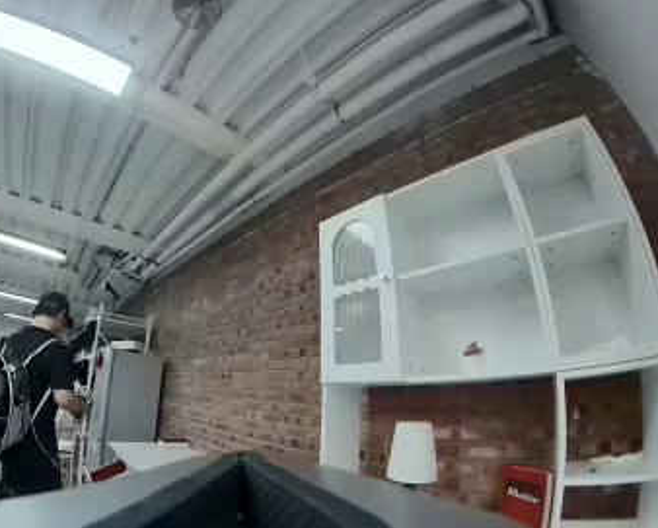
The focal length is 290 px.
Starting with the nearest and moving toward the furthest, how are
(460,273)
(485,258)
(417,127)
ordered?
(485,258) < (460,273) < (417,127)

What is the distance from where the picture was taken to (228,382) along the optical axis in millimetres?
1832

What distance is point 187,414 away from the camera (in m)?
2.01

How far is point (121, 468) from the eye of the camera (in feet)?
4.60

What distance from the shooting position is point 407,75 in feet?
4.32

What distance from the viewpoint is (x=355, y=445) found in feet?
3.51

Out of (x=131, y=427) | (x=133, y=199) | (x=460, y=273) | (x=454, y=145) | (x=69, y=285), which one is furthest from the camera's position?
(x=69, y=285)

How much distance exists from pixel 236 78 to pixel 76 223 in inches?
97.04

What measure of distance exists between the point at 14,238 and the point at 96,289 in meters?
1.58

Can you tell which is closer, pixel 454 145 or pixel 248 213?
pixel 454 145

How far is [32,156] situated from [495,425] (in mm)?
3573

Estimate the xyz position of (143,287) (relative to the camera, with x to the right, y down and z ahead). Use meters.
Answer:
(-2.681, 0.286, 3.697)

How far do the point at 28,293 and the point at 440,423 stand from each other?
20.534 feet

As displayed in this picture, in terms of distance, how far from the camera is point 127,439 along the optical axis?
74.30 inches

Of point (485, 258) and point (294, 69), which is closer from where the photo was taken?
point (485, 258)

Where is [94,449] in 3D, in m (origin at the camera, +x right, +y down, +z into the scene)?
(-1.989, 1.626, 1.706)

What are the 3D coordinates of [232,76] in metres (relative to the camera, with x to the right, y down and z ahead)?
(-0.528, -1.185, 1.647)

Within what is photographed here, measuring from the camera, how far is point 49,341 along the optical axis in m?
0.98

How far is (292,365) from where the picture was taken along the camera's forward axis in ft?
5.07

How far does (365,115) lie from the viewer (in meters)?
1.59

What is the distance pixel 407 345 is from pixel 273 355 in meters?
0.96

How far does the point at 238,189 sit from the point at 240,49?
35.38 inches
